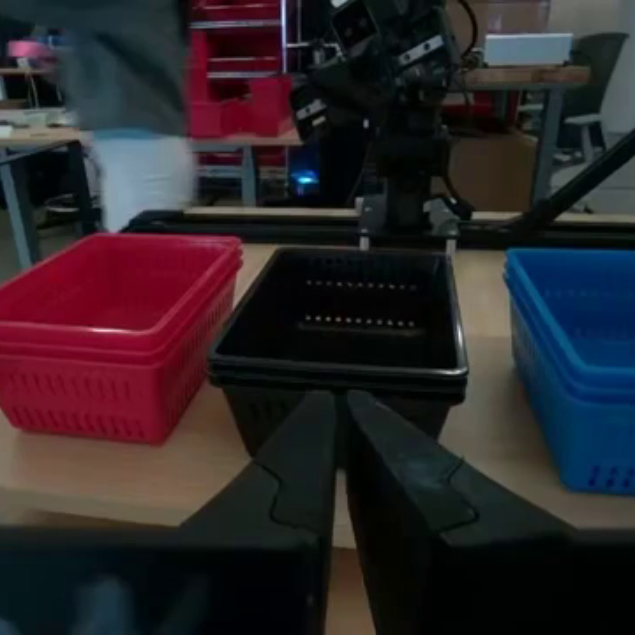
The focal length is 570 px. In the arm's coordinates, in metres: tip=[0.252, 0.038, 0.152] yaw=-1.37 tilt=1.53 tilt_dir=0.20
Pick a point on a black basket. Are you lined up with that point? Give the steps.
Black basket: at (344, 325)
Where the gripper would land, going straight down: below the picture
Gap right in the picture ≈ 0.023 m
Gap up in the picture ≈ 0.285 m
Picture right, in the arm's axes = (cos(yaw), sin(yaw)) = (cos(-1.37), sin(-1.37)) = (0.199, -0.980)
Picture up, in the arm's axes = (-sin(yaw), cos(yaw)) = (0.980, 0.199)
Move = gap right × picture right + gap up × picture up = 0.023 × (0.199, -0.980) + 0.285 × (0.980, 0.199) = (0.284, 0.034) m
Goal = tip + move = (0.252, 0.038) + (0.284, 0.034) = (0.536, 0.072) m
Distance to move = √(0.284² + 0.034²) = 0.286 m
Lined up (within 0.02 m)? 0.286 ≥ 0.02, so no
